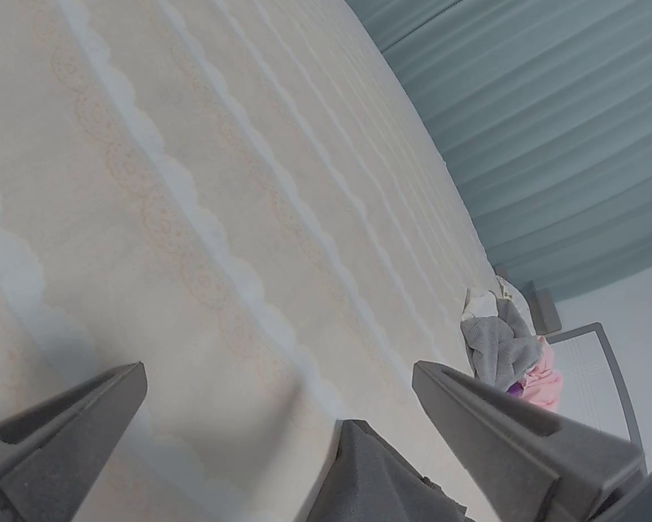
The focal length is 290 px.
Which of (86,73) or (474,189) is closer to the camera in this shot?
(86,73)

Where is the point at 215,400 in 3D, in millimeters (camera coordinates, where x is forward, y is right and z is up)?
(106, -42, -57)

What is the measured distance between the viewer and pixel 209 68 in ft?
0.510

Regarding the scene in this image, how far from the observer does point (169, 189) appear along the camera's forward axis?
0.115 metres

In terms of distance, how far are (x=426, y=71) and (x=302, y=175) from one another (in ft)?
4.638

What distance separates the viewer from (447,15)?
41.00 inches

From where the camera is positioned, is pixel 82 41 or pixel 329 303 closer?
pixel 82 41

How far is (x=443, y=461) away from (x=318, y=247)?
0.856ft

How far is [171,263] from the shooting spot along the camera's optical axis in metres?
0.107

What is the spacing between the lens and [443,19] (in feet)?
3.473

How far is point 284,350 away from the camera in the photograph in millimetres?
144

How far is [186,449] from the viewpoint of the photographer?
90 mm

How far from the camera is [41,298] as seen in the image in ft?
0.213

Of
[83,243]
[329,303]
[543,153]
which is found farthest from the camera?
[543,153]

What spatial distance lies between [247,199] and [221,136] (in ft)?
0.133

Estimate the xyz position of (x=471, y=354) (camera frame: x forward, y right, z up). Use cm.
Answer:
(44.4, 23.3, -15.0)

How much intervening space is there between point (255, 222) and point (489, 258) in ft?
5.818

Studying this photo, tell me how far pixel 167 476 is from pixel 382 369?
16.5cm

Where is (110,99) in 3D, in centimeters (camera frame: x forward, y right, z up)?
(9.7, -9.5, 7.2)

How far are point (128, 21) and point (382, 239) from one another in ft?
0.876

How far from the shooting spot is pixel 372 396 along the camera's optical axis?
19.6 centimetres

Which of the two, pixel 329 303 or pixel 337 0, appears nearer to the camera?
pixel 329 303

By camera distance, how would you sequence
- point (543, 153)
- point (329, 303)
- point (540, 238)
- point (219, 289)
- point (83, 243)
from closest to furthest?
point (83, 243), point (219, 289), point (329, 303), point (543, 153), point (540, 238)
